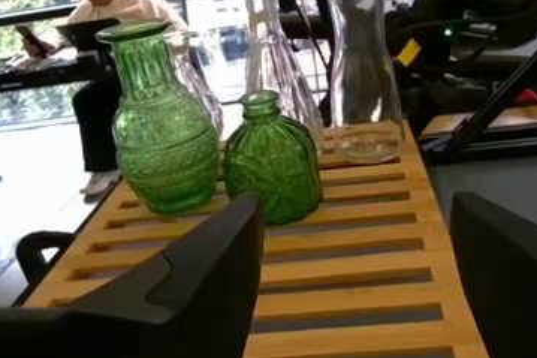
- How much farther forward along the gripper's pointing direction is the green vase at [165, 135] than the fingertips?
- 20.7 cm
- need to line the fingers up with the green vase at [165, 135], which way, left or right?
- left
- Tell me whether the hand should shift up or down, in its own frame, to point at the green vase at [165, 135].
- down
